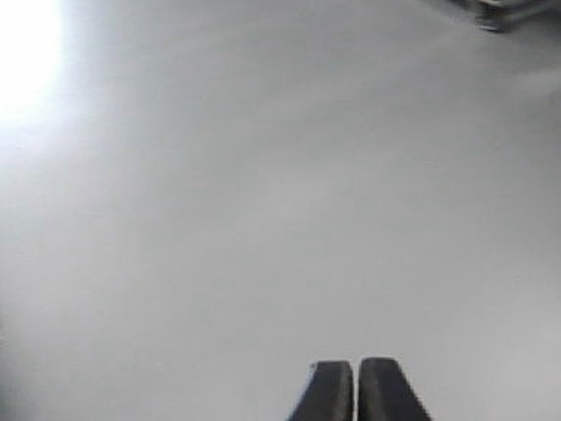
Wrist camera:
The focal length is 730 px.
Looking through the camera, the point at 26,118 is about 6.9 ft away.
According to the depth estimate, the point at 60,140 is 6.6 ft from the camera.
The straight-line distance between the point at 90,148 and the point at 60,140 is 0.3 ft.
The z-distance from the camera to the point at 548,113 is 6.3 ft.
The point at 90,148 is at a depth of 6.5 ft.
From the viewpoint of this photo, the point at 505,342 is 4.4 ft away.
